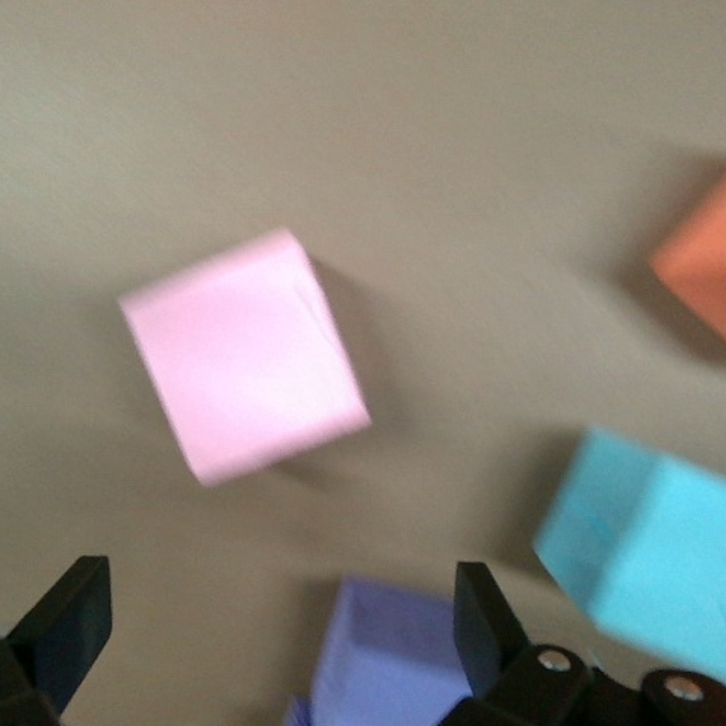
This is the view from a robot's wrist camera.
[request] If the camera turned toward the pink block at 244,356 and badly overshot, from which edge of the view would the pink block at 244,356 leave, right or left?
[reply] right
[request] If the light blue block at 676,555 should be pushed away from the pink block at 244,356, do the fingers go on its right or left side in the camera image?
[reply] left
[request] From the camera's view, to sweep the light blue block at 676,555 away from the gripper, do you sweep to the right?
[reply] yes
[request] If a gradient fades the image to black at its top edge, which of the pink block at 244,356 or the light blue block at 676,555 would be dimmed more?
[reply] the pink block
